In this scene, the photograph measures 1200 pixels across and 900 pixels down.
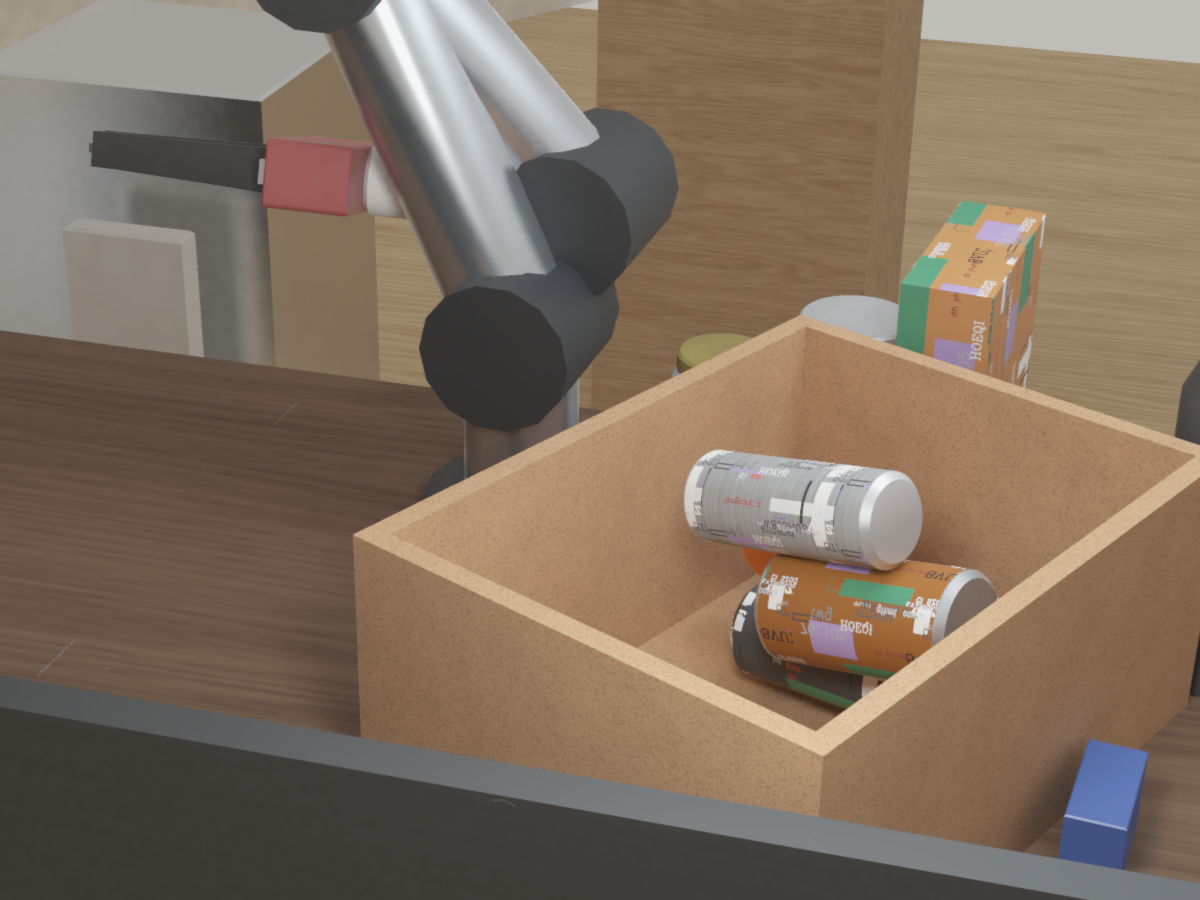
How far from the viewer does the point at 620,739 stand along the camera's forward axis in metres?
1.029

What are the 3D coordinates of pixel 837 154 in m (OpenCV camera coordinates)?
(0.354, -0.440, 3.179)

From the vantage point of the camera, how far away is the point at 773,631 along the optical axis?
3.865ft

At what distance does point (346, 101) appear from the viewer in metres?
2.642

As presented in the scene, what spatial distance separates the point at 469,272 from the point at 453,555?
0.257m

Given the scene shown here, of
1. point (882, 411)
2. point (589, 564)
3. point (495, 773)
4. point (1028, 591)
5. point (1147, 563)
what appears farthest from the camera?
point (882, 411)

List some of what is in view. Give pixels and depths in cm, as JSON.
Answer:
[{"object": "can", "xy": [804, 508], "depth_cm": 114.0}]

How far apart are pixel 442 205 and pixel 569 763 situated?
42.7 cm

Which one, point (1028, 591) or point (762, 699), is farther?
point (762, 699)

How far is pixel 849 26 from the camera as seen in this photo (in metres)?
3.091

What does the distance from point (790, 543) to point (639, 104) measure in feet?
7.057

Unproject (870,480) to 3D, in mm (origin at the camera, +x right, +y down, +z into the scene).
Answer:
(142, 16, 1121)

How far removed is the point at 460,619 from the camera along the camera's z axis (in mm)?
1080

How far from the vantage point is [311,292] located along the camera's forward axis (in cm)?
261.3

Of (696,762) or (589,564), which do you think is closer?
(696,762)

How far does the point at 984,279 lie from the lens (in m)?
1.350

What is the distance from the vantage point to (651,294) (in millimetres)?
3359

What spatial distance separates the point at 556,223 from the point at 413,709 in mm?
386
